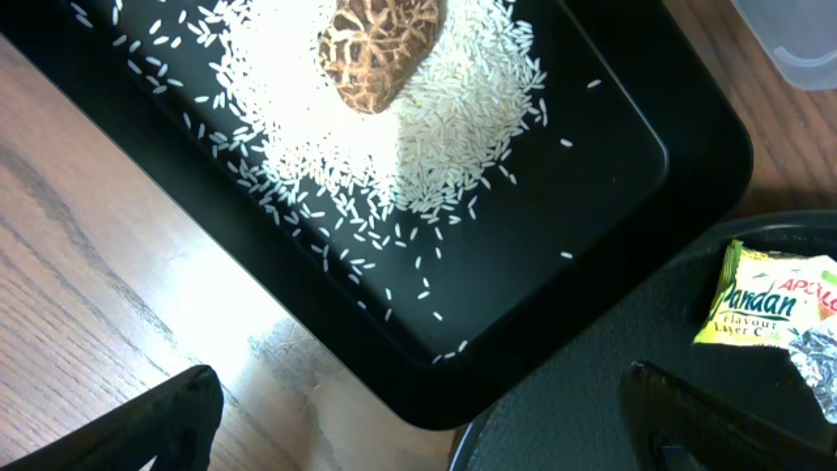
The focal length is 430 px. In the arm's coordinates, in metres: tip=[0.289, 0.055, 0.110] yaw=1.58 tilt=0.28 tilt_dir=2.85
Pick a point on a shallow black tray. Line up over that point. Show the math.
Shallow black tray: pixel (617, 198)
Going straight down, the gripper lands at: (398, 259)
Error right in the picture ≈ 0.109 m
Error up in the picture ≈ 0.031 m
Picture right, in the arm's axes = (cos(yaw), sin(yaw)) = (cos(1.58), sin(1.58)) = (-0.009, 1.000)
Picture up, in the arm's axes = (-sin(yaw), cos(yaw)) = (-1.000, -0.009)
Move = error right × picture right + error up × picture up = 0.109 × (-0.009, 1.000) + 0.031 × (-1.000, -0.009) = (-0.032, 0.109) m
Goal = tip + move = (0.289, 0.055) + (-0.032, 0.109) = (0.257, 0.164) m
Distance to move = √((-0.032)² + 0.109²) = 0.114 m
Lined up before the move (within 0.02 m)? 0.114 ≥ 0.02, so no
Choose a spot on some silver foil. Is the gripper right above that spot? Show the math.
Silver foil: pixel (812, 348)
Going straight down, the gripper lands at: (398, 259)
Error right in the picture ≈ 0.225 m
Error up in the picture ≈ -0.049 m
Picture right, in the arm's axes = (cos(yaw), sin(yaw)) = (cos(1.58), sin(1.58)) = (-0.009, 1.000)
Picture up, in the arm's axes = (-sin(yaw), cos(yaw)) = (-1.000, -0.009)
Move = error right × picture right + error up × picture up = 0.225 × (-0.009, 1.000) + (-0.049) × (-1.000, -0.009) = (0.047, 0.225) m
Goal = tip + move = (0.289, 0.055) + (0.047, 0.225) = (0.336, 0.280) m
Distance to move = √(0.047² + 0.225²) = 0.230 m
Lined up (within 0.02 m)? 0.230 ≥ 0.02, so no
